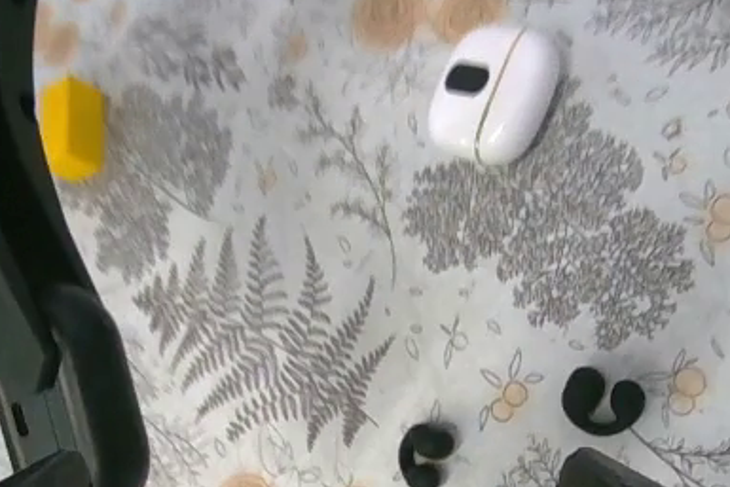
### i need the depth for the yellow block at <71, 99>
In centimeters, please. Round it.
The depth is 45 cm.

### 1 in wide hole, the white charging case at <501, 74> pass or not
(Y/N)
N

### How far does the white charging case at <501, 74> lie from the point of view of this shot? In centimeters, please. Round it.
Its depth is about 31 cm.

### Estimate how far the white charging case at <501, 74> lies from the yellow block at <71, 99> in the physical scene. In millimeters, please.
Somewhere around 256 mm.

